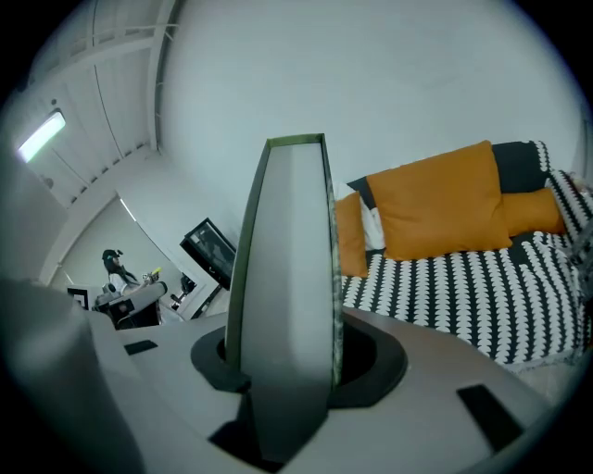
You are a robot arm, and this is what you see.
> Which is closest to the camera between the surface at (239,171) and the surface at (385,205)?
surface at (385,205)
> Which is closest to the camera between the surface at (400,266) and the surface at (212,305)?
surface at (400,266)
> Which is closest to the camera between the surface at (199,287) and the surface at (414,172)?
surface at (414,172)
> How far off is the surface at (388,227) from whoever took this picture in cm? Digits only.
52.4
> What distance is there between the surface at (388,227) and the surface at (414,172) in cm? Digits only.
23.9
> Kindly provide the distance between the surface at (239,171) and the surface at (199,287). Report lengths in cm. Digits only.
211.8
